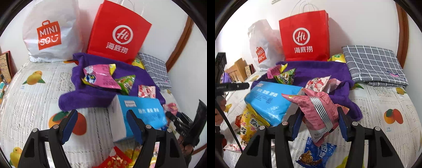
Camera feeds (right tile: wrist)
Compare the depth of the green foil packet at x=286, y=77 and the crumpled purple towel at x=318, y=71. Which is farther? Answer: In this photo, of the green foil packet at x=286, y=77 and the crumpled purple towel at x=318, y=71, the more distant one is the crumpled purple towel.
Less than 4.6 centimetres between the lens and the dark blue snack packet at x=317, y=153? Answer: No
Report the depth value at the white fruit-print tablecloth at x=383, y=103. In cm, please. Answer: From the lens, the white fruit-print tablecloth at x=383, y=103 is about 17.2 centimetres away.
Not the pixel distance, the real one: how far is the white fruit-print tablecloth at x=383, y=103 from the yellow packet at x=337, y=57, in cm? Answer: A straight line from the white fruit-print tablecloth at x=383, y=103 to the yellow packet at x=337, y=57 would be 26.3 centimetres long.
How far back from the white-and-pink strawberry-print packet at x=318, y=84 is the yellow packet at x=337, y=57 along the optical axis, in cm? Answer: Taking the white-and-pink strawberry-print packet at x=318, y=84 as the reference, the yellow packet at x=337, y=57 is farther away by 12.6 centimetres.
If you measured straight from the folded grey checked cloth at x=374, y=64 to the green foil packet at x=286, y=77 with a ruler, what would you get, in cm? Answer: The 3D distance between the folded grey checked cloth at x=374, y=64 and the green foil packet at x=286, y=77 comes to 35.0 centimetres.
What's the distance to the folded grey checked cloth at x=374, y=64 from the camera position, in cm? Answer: From the lens, the folded grey checked cloth at x=374, y=64 is about 27.9 centimetres away.
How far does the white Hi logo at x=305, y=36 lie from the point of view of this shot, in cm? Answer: Relative to the camera, the white Hi logo at x=305, y=36 sits at a depth of 28.6 centimetres.
